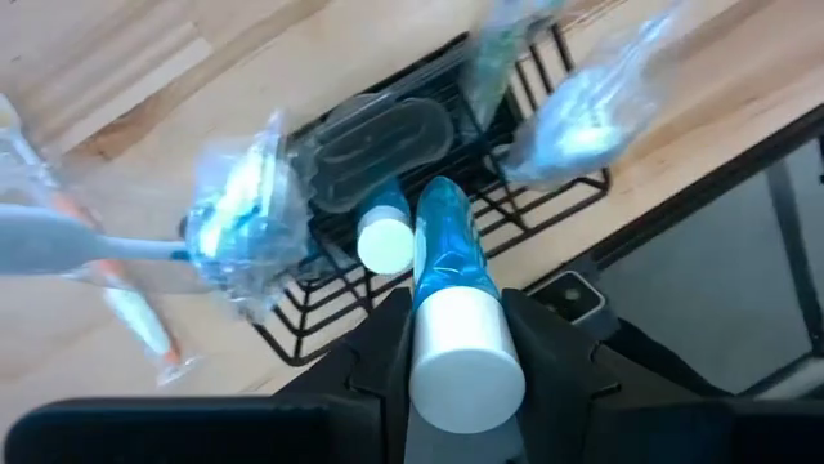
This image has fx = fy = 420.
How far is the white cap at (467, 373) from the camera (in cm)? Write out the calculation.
Real size ≈ 2.9 cm
Opposite edges: (467, 288), (467, 432)
Apparent size = 432 - 288 = 144 px
Distance from the camera = focal length · real size / apparent size = 420 · 2.9 / 144 = 8.5 cm
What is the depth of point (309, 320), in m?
0.279
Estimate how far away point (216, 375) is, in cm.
28.1
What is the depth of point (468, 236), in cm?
12.2
